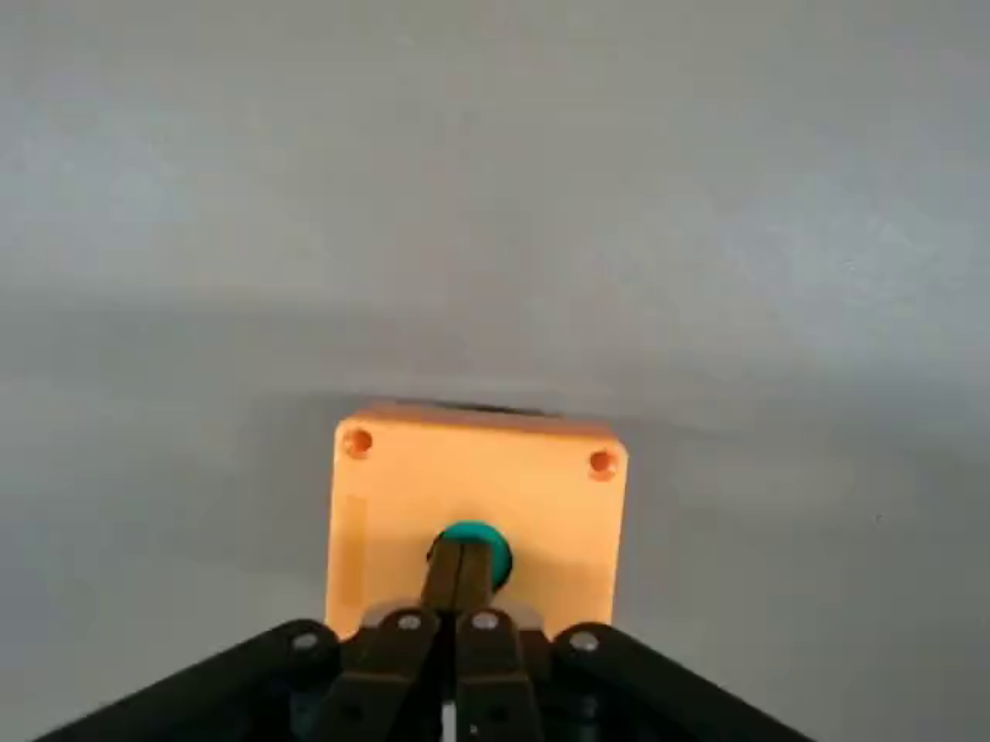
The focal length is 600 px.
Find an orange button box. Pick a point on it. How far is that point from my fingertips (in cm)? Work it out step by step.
Where the fingertips would meet: at (465, 574), depth ~ 15.6 cm
Orange button box: at (387, 493), depth ~ 16.6 cm
Ahead = object depth - fingertip depth = 16.6 - 15.6 = 1.0 cm
Right of the fingertips ~ -2.2 cm
Down from the fingertips ~ -1.9 cm
Straight-line distance = sqrt(ahead**2 + right**2 + down**2) = sqrt(1.0**2 + (-2.2)**2 + (-1.9)**2) = 3.1 cm
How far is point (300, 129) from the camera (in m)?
0.215
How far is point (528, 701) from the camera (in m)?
0.081
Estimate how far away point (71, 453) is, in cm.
23.1
